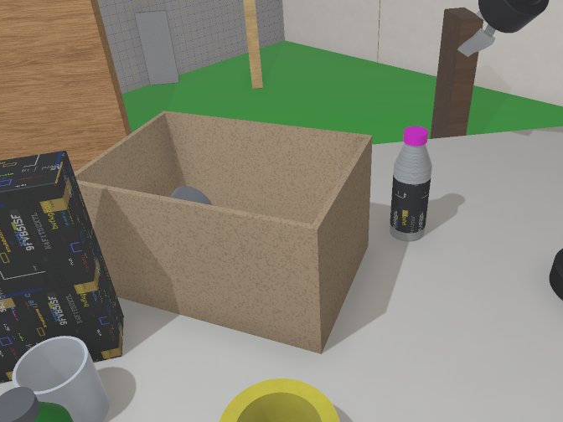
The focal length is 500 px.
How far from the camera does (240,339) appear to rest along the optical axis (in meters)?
0.57

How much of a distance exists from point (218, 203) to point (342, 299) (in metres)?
0.26

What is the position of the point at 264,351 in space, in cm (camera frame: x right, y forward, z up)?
(-1.9, 55.7, -15.6)

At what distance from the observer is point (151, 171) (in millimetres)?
693

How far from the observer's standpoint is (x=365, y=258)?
675 millimetres

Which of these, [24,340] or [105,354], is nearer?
[24,340]

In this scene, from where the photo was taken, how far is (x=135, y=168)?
661 mm

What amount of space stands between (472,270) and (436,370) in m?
0.17

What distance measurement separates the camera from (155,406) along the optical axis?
0.51 meters

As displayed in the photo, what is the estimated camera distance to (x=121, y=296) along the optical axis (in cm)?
64.2

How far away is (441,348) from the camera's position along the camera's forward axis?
1.778 feet

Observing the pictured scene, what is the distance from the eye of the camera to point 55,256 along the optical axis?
475mm

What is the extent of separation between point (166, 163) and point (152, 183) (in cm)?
3.9

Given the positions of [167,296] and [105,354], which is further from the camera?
[167,296]

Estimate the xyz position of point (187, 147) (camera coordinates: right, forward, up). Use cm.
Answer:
(-13.5, 71.9, 9.1)

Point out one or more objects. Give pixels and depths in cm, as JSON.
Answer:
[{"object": "bottle", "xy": [410, 187], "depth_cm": 64.8}, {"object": "box", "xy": [7, 267], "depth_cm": 47.0}]

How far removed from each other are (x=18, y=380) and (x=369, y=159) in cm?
43.4

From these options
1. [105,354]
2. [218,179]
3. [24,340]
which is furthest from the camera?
[218,179]
